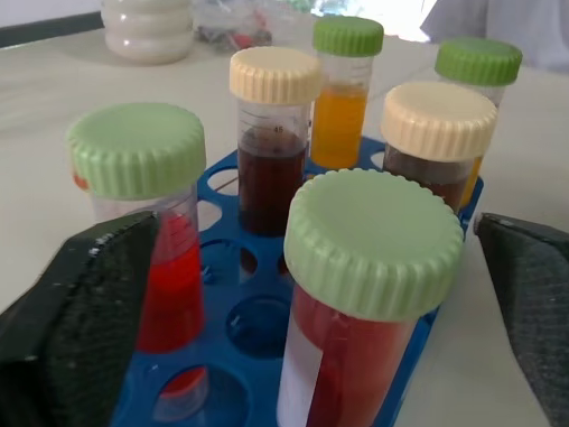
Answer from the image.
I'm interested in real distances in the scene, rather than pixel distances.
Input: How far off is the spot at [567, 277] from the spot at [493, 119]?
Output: 8.2 cm
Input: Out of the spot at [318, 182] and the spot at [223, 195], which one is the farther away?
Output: The spot at [223, 195]
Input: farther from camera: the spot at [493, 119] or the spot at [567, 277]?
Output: The spot at [493, 119]
